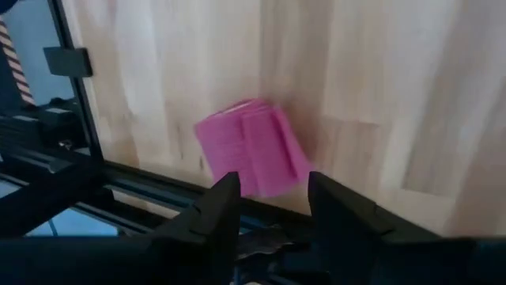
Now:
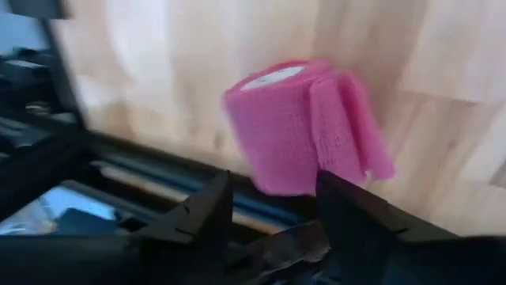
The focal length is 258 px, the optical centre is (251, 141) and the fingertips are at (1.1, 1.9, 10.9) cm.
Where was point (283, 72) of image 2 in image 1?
[235, 108]
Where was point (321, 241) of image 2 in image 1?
[277, 240]
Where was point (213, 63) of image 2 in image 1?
[193, 104]
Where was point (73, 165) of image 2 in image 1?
[88, 187]
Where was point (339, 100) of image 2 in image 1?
[271, 125]
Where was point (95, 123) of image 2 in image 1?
[109, 154]
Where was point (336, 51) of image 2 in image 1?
[274, 90]
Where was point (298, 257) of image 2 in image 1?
[253, 251]
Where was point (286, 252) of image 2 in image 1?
[246, 248]
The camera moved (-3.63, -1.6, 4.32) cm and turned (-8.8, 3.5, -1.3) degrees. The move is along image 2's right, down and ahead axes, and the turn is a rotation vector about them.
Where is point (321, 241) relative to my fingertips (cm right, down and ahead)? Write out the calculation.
Same point in image 1: (277, 240)
Lens distortion: small
With the camera's turn undone = (277, 240) rotated by (8.8, -3.5, 1.3) degrees = (259, 197)
Parallax in x = 259 - 321 = -62 px
Pixels from centre = 259 - 251 = 8 px
Depth = (focal length × move right - pixels from centre × move ahead) / parallax = (258 × (-3.63) - 8 × 4.32) / (-62) = (-936.54 - 34.56) / (-62) = -971.1 / (-62) = 15.7 cm
Right of the camera = (x - centre x) × depth / focal length = (321 - 251) × 15.7 / 258 = 4.3 cm
Down from the camera = (y - centre y) × depth / focal length = (241 - 141) × 15.7 / 258 = 6.1 cm
From the fingertips = (right, down, depth) - fingertips = (4.3, 6.1, 15.7) - (1.1, 1.9, 10.9) = (3.2, 4.2, 4.8) cm
Between the fingers? no
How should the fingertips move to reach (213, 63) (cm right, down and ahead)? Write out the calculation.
Same point in image 1: (193, 104)
Lens distortion: small
With the camera's turn undone = (193, 104) rotated by (8.8, -3.5, 1.3) degrees = (175, 60)
Parallax in x = 175 - 213 = -38 px
Pixels from centre = 175 - 251 = -76 px
Depth = (focal length × move right - pixels from centre × move ahead) / parallax = (258 × (-3.63) - (-76) × 4.32) / (-38) = (-936.54 - (-328.32)) / (-38) = -608.22 / (-38) = 16.0 cm
Right of the camera = (x - centre x) × depth / focal length = (213 - 251) × 16.0 / 258 = -2.4 cm
Down from the camera = (y - centre y) × depth / focal length = (63 - 141) × 16.0 / 258 = -4.8 cm
From the fingertips = (right, down, depth) - fingertips = (-2.4, -4.8, 16.0) - (1.1, 1.9, 10.9) = (-3.5, -6.7, 5.1) cm
Between the fingers? no
